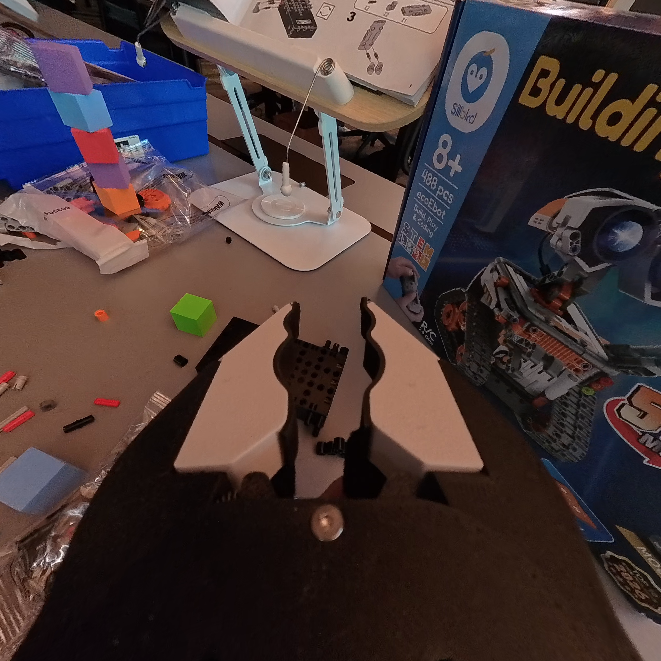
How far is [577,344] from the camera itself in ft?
0.512

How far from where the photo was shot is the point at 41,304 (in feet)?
0.815

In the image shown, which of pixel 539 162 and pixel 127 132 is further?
pixel 127 132

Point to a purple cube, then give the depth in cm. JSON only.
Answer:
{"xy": [61, 66], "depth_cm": 20.7}

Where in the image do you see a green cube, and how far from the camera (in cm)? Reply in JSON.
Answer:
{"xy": [193, 314], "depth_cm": 23.6}

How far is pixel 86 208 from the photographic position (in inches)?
11.93

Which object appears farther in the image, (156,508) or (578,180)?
(578,180)

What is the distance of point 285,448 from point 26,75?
0.509 m

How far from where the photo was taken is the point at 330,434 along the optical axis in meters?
0.215

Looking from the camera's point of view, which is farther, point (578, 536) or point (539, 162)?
point (539, 162)

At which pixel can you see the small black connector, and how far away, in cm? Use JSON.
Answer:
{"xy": [331, 447], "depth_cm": 19.9}

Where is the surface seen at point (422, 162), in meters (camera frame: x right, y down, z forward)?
(0.073, -0.134, 0.221)

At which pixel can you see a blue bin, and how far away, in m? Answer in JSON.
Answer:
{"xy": [143, 107], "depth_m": 0.367}

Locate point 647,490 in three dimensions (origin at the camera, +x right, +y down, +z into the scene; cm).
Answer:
(16.6, 8.4, 14.6)

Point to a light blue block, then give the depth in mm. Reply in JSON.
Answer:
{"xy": [35, 479], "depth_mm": 152}

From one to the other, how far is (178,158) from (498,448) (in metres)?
0.563

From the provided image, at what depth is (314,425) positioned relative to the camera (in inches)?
8.22

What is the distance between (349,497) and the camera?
0.625 feet

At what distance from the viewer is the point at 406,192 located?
0.818 feet

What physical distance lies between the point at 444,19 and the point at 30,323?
1.295ft

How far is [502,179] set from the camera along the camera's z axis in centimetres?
16.7

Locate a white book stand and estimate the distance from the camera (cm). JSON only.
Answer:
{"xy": [296, 232], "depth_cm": 37.0}

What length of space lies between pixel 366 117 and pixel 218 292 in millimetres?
205
